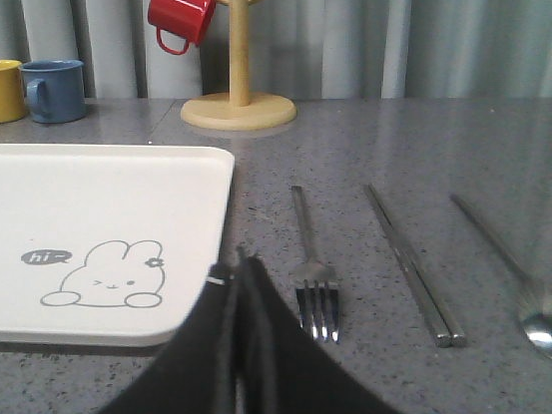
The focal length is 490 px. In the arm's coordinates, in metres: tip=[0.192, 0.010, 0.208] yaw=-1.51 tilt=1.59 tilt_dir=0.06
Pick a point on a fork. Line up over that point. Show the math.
Fork: pixel (315, 279)
Spot straight below the gripper: below the picture
Gap right in the picture ≈ 0.042 m
Gap up in the picture ≈ 0.144 m
Picture right, in the arm's axes = (cos(yaw), sin(yaw)) = (cos(-1.51), sin(-1.51)) = (0.061, -0.998)
Picture up, in the arm's axes = (-sin(yaw), cos(yaw)) = (0.998, 0.061)
Move = gap right * picture right + gap up * picture up = 0.042 * (0.061, -0.998) + 0.144 * (0.998, 0.061) = (0.146, -0.033) m
New position = tip + move = (0.192, 0.010) + (0.146, -0.033) = (0.338, -0.023) m
Length of the move = sqrt(0.146^2 + (-0.033)^2) = 0.150 m
Lined up already (within 0.02 m)? 0.150 >= 0.02, so no
